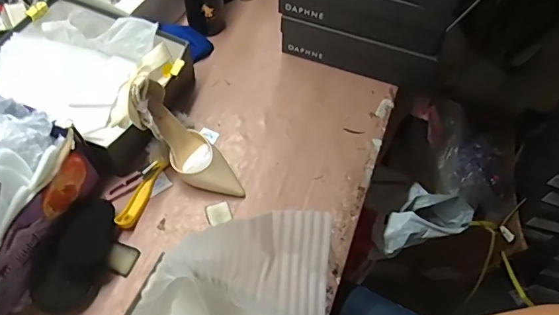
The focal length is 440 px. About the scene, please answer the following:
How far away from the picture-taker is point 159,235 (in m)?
0.714

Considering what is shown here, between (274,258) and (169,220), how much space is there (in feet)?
0.811

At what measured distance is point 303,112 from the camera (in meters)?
0.843

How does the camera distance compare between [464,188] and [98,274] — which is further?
[464,188]

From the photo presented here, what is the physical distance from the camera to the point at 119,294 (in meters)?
0.664

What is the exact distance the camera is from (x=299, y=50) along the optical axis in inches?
35.19

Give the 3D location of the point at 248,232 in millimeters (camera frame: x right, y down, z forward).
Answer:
(-38, 91, 531)

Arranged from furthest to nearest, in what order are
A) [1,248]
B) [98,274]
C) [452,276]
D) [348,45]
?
1. [452,276]
2. [348,45]
3. [98,274]
4. [1,248]

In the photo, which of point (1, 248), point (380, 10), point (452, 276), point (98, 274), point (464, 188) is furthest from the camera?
point (452, 276)

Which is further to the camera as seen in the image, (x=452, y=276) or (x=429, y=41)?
(x=452, y=276)

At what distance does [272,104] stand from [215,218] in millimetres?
255

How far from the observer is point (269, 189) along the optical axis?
769 millimetres

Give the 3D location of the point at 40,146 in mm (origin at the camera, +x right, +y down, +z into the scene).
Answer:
(-342, -16, 625)

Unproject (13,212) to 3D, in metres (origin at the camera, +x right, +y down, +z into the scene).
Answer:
(-0.349, 0.072, 0.569)

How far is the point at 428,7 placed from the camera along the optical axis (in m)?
0.725

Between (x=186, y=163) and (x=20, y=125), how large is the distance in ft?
0.802

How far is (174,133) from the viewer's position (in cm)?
73.4

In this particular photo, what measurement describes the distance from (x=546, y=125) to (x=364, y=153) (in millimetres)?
435

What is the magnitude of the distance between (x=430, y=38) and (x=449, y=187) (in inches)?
18.16

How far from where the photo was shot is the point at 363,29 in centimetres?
79.6

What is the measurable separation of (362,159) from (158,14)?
20.61 inches

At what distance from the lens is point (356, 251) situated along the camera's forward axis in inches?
33.31

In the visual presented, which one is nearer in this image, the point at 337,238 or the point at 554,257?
the point at 337,238
